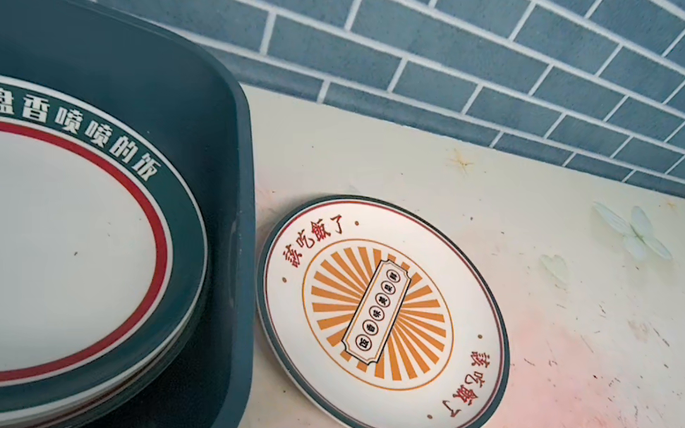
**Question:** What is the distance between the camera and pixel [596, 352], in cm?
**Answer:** Roughly 38.1 cm.

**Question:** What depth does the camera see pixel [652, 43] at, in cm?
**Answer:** 51.2 cm from the camera.

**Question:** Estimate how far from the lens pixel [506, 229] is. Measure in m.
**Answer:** Close to 0.445 m.

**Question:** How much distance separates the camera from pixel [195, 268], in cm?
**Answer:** About 25.5 cm.

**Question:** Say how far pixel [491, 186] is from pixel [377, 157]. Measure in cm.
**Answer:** Roughly 13.1 cm in a straight line.

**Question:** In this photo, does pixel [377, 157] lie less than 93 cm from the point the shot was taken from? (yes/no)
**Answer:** Yes.

